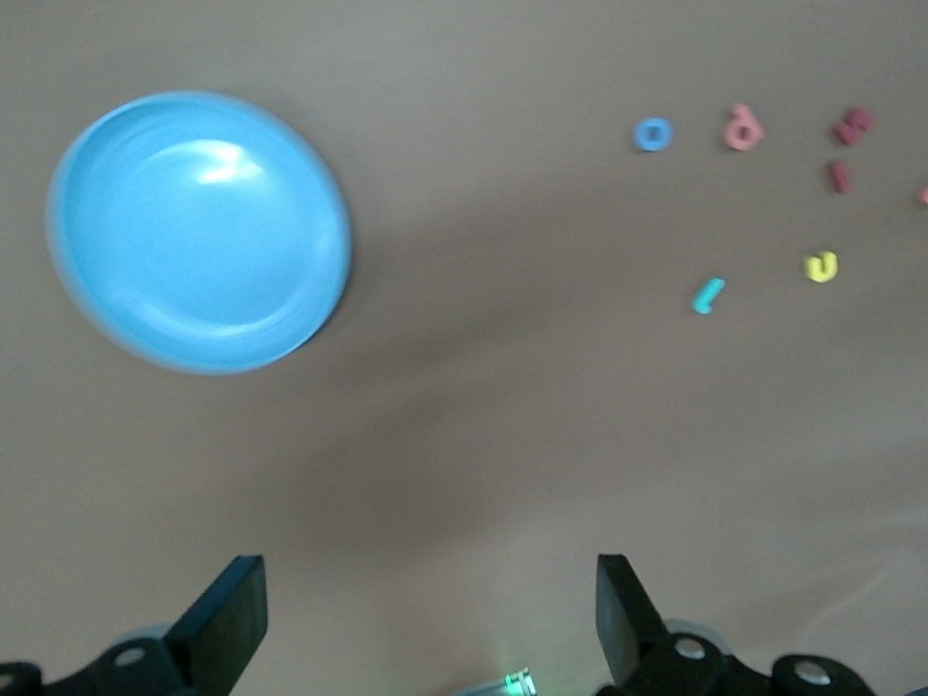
**Question:** How should I move — left/right, up/down — so the gripper aims at the blue plate at (x=203, y=231)?
**Answer:** Left by 18.8 centimetres; up by 13.1 centimetres.

**Question:** The blue plate at (x=203, y=231): how far in front of the fingers, along the direction the hand points?
**Answer:** Approximately 26.6 centimetres.

